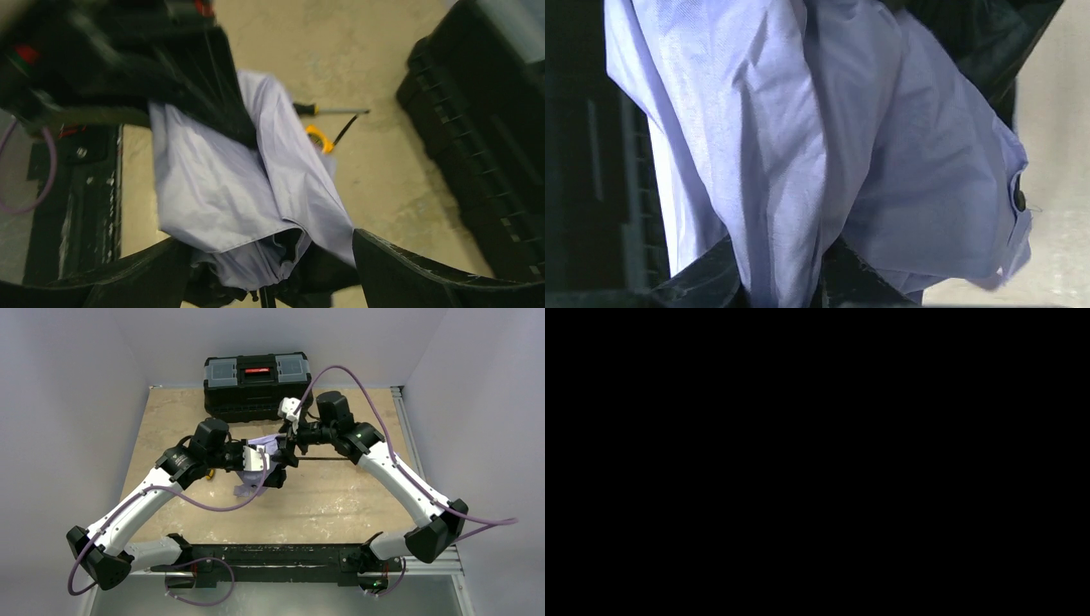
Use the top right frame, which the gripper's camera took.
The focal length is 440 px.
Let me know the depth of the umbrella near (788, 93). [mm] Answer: 84 millimetres.
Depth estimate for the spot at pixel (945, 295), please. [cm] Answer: 38.1 centimetres.
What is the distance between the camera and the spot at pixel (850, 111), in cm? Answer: 9.9 centimetres.
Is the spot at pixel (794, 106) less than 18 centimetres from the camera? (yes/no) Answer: Yes.
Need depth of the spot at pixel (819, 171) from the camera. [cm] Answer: 8.5 centimetres.
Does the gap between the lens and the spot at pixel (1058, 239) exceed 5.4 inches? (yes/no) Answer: Yes.
